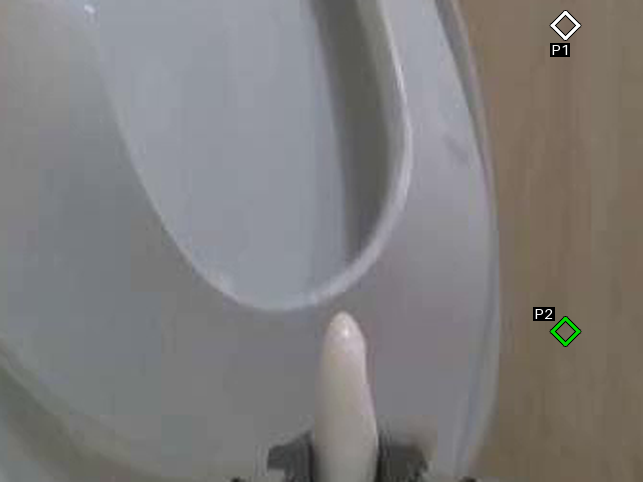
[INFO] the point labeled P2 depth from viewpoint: 698 millimetres.
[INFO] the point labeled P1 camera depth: 790 millimetres.
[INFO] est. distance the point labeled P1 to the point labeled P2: 297 millimetres.
